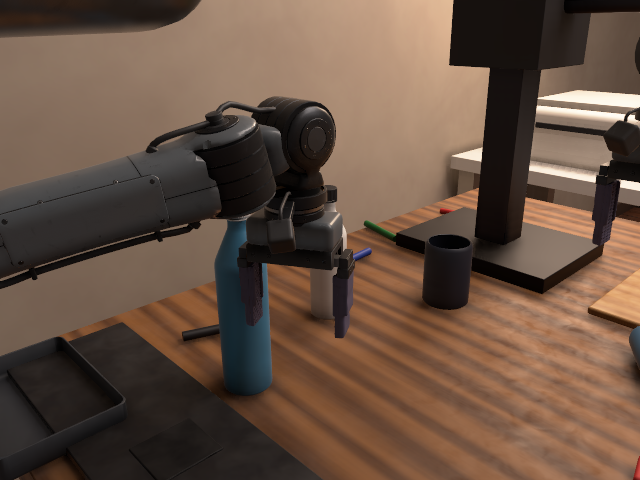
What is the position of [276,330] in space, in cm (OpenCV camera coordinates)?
(-7.0, 14.5, 92.1)

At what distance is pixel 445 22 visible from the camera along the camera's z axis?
2056 mm

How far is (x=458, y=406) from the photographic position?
0.736 metres

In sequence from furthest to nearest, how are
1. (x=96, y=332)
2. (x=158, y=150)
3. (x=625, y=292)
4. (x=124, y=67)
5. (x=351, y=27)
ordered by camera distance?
(x=351, y=27) > (x=124, y=67) > (x=625, y=292) > (x=96, y=332) > (x=158, y=150)

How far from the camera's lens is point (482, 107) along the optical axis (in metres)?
2.363

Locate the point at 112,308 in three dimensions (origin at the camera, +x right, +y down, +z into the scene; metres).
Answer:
(-0.520, 0.172, 1.439)

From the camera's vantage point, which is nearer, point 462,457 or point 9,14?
point 9,14

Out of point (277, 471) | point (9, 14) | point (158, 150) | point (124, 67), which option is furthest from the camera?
point (124, 67)

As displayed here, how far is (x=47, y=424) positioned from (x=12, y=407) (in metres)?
0.079

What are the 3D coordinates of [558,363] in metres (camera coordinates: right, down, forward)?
(0.343, 0.177, 0.825)

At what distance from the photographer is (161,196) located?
19.17 inches

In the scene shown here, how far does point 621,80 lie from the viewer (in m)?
3.283

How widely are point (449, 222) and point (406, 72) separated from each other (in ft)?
2.823

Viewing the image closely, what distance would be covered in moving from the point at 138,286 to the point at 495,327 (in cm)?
93.0

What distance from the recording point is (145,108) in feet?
4.476

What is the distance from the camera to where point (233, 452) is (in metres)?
0.645

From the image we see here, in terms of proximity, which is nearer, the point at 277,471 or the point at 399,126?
the point at 277,471

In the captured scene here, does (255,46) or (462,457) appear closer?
(462,457)

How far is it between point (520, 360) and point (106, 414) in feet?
1.857

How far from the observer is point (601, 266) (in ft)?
3.750

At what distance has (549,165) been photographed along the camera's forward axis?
82.22 inches

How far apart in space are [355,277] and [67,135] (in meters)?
0.707

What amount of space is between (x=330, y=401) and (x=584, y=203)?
3072mm
